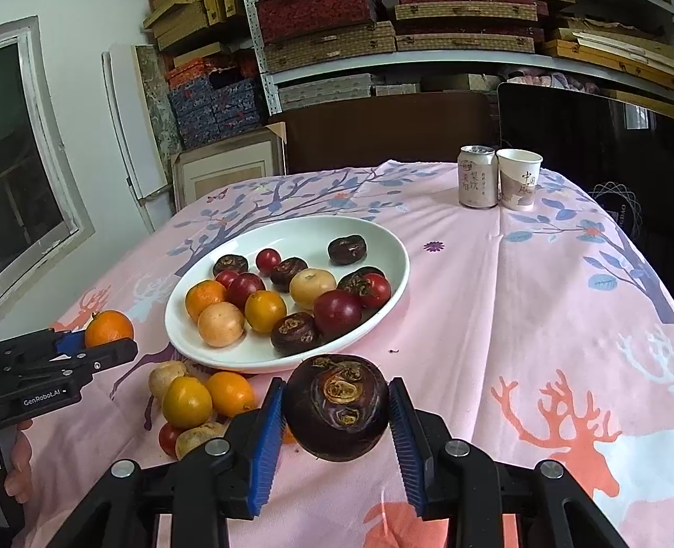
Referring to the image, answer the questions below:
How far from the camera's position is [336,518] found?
147 mm

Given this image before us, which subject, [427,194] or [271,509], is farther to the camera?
[427,194]

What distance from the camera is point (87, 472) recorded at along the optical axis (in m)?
0.180

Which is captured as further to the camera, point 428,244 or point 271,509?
point 428,244

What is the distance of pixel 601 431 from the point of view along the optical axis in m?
0.146

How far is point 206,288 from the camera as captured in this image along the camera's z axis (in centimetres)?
30.7

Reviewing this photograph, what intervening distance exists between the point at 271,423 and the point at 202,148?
1609mm

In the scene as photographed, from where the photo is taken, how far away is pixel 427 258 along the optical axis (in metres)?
0.366

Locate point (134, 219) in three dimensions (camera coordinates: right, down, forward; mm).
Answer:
(-990, -290, 1358)

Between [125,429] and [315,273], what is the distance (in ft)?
0.768

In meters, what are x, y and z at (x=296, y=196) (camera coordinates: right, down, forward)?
(-0.080, -0.157, 0.637)

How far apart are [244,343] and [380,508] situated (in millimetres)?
190

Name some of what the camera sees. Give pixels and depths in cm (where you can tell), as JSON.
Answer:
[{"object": "paper cup", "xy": [519, 179], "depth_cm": 40.9}, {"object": "pink deer-print tablecloth", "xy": [574, 341], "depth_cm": 21.3}, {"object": "drink can", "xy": [478, 176], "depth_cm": 43.8}, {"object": "dark brown water chestnut", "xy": [338, 405]}]

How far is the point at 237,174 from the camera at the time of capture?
1383mm

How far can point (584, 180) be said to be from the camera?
0.911 m

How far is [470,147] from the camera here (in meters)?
0.458

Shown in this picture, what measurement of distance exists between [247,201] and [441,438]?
2.121 feet

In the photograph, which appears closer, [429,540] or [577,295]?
[429,540]
